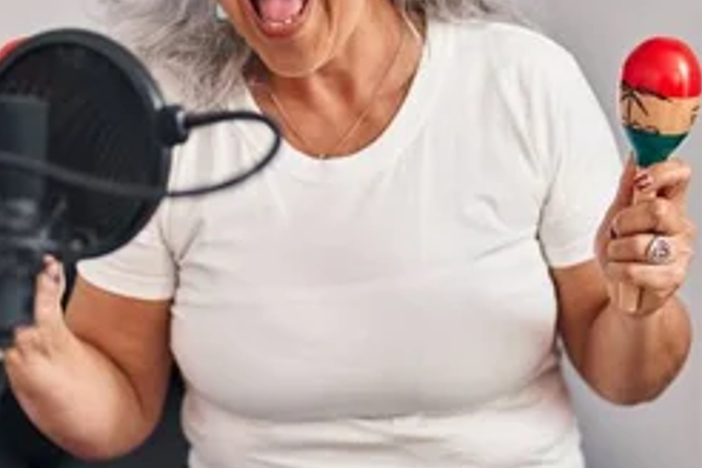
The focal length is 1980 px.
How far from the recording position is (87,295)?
6.11 feet

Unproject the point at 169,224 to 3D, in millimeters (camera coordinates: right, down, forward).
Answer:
(-168, -9, 1834)

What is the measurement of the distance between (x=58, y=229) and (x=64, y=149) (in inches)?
1.9

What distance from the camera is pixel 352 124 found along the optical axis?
6.17ft

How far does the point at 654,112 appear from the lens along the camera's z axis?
1505mm

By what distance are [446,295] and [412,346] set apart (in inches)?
2.3

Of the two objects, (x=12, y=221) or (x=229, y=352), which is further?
(x=229, y=352)

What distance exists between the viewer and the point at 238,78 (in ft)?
6.26

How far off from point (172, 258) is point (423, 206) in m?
0.24

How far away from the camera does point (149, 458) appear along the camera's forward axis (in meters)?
3.38

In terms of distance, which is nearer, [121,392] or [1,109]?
[1,109]

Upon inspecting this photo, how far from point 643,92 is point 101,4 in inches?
28.6

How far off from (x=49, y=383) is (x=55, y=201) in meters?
0.60

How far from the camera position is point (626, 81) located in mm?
1517

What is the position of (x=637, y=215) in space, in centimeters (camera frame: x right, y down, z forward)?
(23, -1, 157)

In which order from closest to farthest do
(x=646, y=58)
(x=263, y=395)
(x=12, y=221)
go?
(x=12, y=221)
(x=646, y=58)
(x=263, y=395)

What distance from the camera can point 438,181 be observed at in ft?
6.03

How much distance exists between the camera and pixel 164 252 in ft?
6.05

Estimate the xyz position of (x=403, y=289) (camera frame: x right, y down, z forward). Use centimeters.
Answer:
(5, 5, 182)

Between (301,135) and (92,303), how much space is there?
25 cm

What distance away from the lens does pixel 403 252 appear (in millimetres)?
1823

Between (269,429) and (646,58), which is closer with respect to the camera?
(646,58)

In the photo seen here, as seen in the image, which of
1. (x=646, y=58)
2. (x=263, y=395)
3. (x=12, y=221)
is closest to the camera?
(x=12, y=221)
